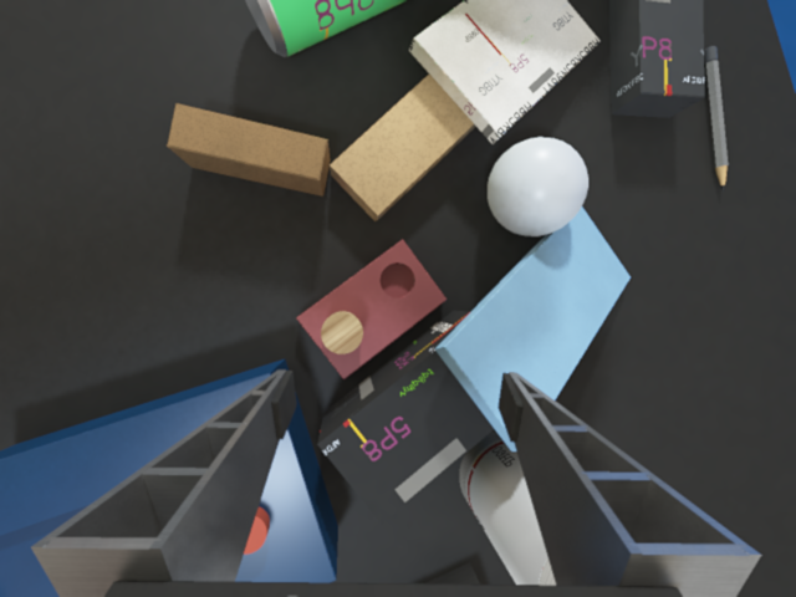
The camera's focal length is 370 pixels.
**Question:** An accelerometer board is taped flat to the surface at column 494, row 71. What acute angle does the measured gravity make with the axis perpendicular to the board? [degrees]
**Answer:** 10°.

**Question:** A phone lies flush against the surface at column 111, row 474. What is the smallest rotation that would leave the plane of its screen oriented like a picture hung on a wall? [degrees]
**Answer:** 90°.

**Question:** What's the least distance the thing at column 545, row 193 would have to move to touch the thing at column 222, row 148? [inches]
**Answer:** 4 inches.

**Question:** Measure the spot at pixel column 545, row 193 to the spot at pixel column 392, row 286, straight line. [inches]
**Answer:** 4 inches.

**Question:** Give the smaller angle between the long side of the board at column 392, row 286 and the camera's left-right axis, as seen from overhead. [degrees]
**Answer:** 37°.

